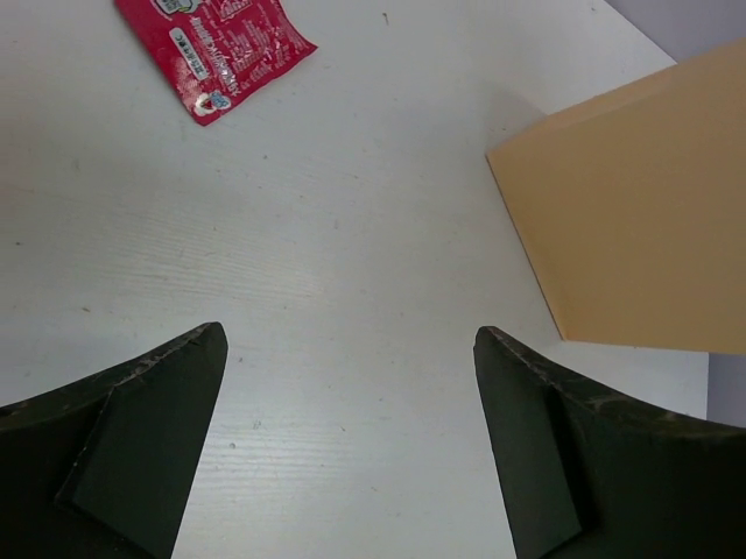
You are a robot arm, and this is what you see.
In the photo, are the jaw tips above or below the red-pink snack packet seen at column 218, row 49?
In the photo, the jaw tips are below the red-pink snack packet seen at column 218, row 49.
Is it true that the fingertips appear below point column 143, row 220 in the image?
Yes.
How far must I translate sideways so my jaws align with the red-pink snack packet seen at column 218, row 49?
About 89 millimeters to the left.
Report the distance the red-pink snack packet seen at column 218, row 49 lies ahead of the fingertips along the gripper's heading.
217 millimeters more.
